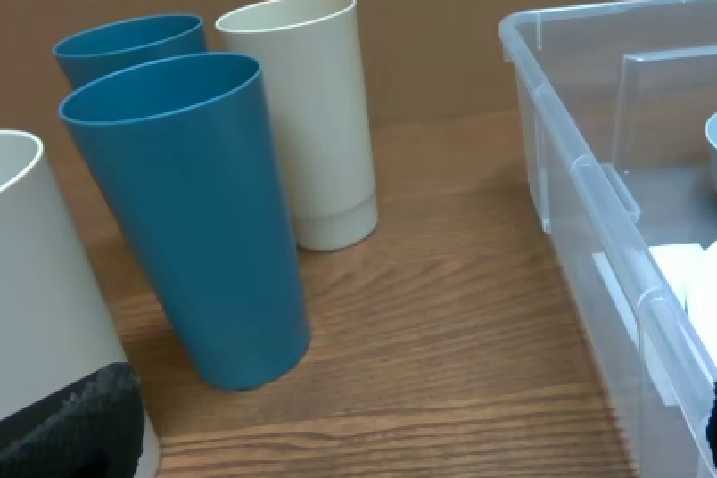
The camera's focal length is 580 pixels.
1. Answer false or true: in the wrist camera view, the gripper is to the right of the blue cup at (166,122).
true
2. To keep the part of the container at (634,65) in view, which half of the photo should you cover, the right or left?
left
